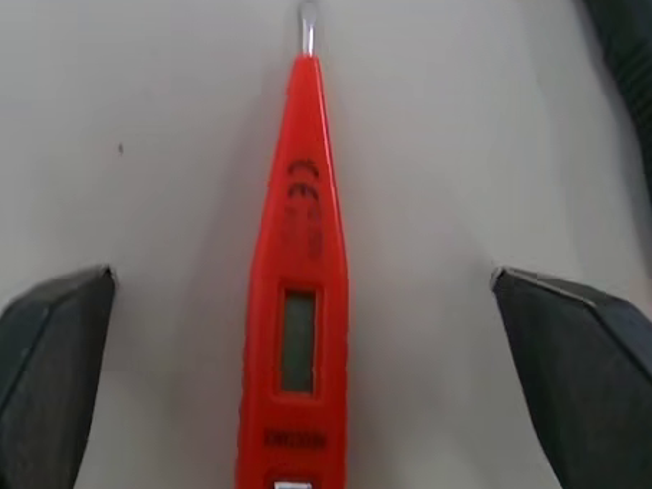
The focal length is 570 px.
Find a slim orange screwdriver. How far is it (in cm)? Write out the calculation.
Location: (296, 344)
Edges: (250, 289), (346, 294)
Size in the image = sqrt((346 - 250)^2 + (294 - 289)^2) = 96 px
Physical size: about 1.6 cm
Depth = focal length * physical size / size in the image = 570 * 1.6 / 96 = 9.5 cm
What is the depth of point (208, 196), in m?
0.104
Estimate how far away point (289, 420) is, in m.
0.091
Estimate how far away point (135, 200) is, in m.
0.104
